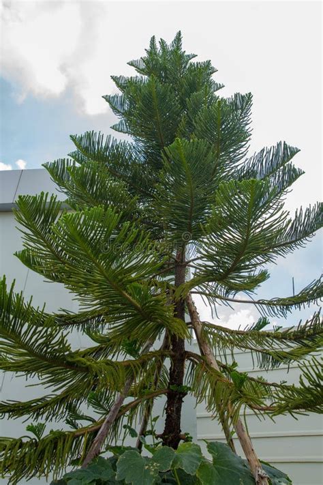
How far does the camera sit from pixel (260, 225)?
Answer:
Its depth is about 4449 millimeters.
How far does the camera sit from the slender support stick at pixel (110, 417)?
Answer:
Its depth is about 4449 millimeters.
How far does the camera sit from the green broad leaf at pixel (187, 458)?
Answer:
Its depth is about 3883 millimeters.
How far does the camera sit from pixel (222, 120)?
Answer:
Its depth is about 5202 millimeters.
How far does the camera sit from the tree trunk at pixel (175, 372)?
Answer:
Its depth is about 4821 millimeters.
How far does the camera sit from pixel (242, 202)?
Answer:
Its depth is about 4246 millimeters.
